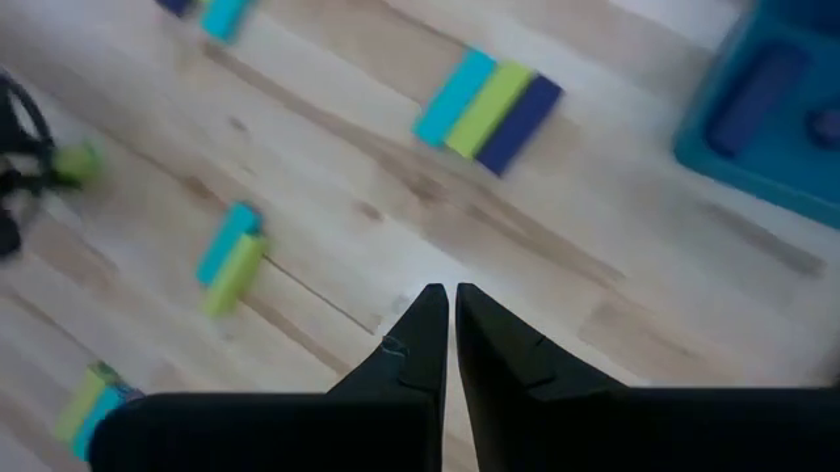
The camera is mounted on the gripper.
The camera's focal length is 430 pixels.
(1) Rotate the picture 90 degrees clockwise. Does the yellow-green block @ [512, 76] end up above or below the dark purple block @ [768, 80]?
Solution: Above
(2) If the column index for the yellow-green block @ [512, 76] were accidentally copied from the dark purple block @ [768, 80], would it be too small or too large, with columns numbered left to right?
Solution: Too large
